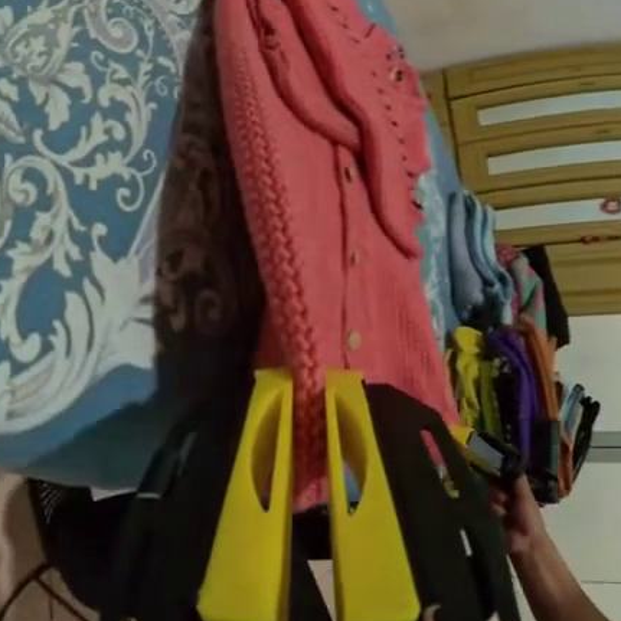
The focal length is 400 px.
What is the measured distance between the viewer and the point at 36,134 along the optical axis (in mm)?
248

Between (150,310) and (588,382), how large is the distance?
97.57 inches

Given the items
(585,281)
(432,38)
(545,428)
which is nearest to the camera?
(545,428)

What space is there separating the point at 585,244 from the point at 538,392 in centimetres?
190.7

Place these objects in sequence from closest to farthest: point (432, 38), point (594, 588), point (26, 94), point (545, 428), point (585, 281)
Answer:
point (26, 94), point (545, 428), point (594, 588), point (585, 281), point (432, 38)

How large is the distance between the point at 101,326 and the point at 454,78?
4027mm

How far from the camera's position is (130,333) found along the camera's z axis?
0.297 meters

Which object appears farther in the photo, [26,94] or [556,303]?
[556,303]

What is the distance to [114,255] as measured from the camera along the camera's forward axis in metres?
0.299

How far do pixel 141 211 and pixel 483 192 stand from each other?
119.30 inches

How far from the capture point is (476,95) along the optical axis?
3168 mm

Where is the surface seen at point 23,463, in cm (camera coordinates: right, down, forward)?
(-20.9, 10.0, 23.2)

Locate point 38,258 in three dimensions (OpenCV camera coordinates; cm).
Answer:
(-18.5, -4.3, 24.1)

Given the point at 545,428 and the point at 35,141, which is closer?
the point at 35,141

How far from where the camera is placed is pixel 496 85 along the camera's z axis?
3.092 metres

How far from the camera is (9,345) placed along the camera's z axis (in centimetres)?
21.3

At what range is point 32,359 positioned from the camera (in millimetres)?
225

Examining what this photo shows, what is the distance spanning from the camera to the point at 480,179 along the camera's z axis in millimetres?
2941

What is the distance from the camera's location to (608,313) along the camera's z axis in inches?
83.86

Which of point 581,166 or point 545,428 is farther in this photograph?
point 581,166

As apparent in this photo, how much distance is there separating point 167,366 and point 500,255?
188.8 centimetres

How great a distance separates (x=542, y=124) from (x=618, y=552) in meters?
3.080

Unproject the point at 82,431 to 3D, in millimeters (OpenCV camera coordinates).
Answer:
(-169, 83, 260)
